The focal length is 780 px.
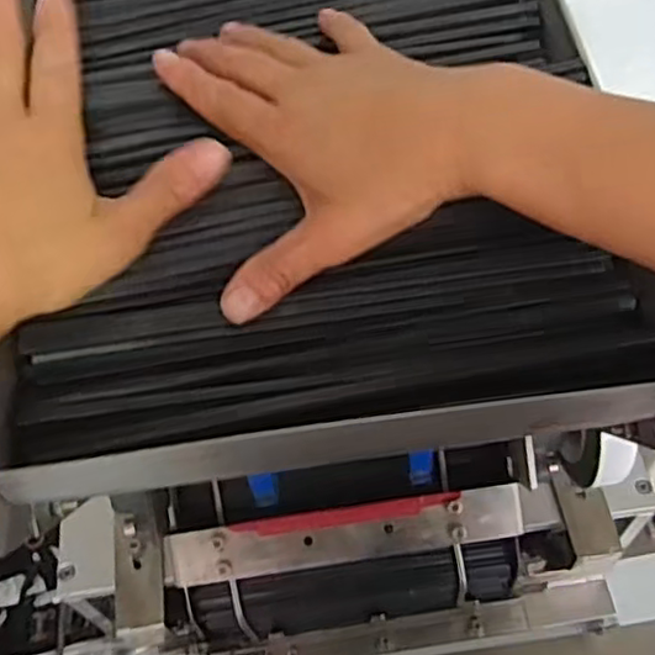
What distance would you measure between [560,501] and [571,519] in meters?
0.02

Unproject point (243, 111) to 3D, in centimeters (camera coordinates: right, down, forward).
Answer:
(-3.4, -8.9, 33.2)

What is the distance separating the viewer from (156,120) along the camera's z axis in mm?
376

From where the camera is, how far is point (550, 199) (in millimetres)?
275

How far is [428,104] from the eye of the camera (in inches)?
11.01

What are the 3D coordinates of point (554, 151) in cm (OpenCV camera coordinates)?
(7.8, -6.0, 27.0)

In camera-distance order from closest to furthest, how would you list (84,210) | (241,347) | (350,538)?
(84,210)
(241,347)
(350,538)

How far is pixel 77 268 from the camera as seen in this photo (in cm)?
29.7

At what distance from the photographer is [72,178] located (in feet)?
0.99

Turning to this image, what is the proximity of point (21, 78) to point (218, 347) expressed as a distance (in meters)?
0.13

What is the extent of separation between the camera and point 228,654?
0.64m

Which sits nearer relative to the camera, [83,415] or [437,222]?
[83,415]

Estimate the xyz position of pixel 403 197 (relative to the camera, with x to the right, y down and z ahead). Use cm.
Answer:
(2.8, -4.7, 29.1)

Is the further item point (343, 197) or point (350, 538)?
point (350, 538)

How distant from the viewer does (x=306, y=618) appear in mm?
623

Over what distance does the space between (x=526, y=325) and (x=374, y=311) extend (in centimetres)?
6.6

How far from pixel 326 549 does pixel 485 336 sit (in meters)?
0.29

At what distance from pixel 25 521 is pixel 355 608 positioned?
380 millimetres

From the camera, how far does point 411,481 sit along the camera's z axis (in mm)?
545

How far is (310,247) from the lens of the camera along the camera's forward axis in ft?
1.01

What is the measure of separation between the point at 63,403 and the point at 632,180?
0.22 metres

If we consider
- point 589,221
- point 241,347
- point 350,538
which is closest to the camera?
point 589,221

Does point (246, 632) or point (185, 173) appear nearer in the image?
point (185, 173)
